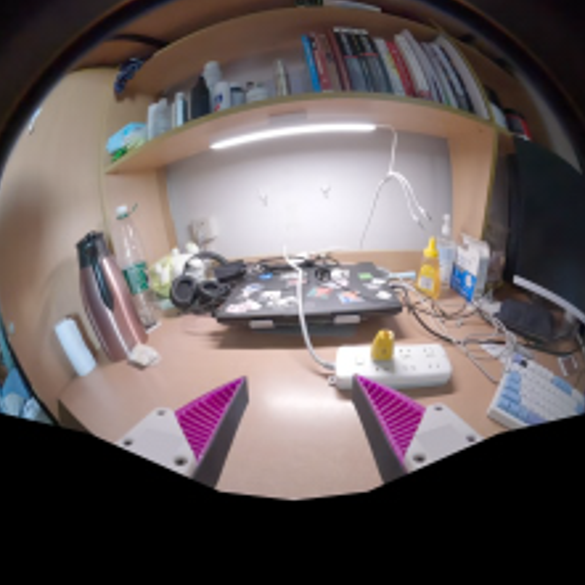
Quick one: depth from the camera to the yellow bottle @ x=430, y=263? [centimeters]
Roughly 47.6 centimeters.
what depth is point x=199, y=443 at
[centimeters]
8.1 centimeters from the camera.
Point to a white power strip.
x=395, y=369
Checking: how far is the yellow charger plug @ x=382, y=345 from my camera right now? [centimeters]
The depth is 29.8 centimeters.
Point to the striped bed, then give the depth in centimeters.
No striped bed in view, so I can't say.
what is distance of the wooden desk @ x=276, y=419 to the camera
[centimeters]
The camera is 27.4 centimeters from the wooden desk @ x=276, y=419.
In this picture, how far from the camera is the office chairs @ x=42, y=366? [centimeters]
I can't spot any office chairs.
